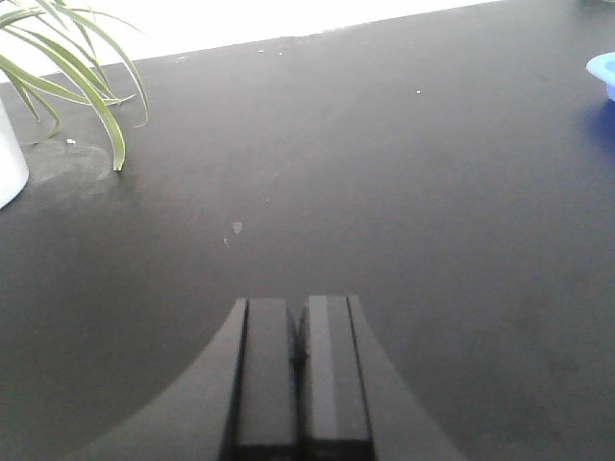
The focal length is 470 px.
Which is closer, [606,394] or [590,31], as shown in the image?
[606,394]

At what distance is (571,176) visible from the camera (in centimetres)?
36.1

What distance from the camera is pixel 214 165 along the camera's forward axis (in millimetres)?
462

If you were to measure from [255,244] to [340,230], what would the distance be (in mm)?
65

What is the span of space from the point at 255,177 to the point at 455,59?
321 mm

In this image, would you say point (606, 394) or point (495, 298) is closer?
point (606, 394)

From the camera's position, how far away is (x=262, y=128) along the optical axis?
20.21 inches

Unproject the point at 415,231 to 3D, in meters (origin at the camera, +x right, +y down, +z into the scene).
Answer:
(0.084, 0.016, 0.336)

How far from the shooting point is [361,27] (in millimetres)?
741

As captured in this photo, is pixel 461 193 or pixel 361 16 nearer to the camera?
pixel 461 193

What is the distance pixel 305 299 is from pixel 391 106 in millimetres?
285

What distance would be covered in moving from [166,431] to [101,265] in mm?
317

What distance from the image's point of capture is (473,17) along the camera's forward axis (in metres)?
0.707

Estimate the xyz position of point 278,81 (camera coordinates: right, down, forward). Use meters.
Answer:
(-0.025, -0.169, 0.621)

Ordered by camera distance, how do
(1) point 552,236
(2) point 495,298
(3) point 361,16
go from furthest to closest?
(3) point 361,16
(1) point 552,236
(2) point 495,298

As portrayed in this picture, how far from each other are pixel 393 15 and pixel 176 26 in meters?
0.349

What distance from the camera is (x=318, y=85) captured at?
58.7 centimetres

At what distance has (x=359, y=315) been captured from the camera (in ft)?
0.348

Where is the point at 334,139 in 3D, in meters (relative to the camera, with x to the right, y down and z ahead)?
(0.037, -0.069, 0.467)

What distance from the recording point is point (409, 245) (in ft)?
1.068

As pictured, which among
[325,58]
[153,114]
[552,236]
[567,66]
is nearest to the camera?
[552,236]

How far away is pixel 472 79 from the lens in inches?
20.94

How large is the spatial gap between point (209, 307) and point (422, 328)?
133 millimetres
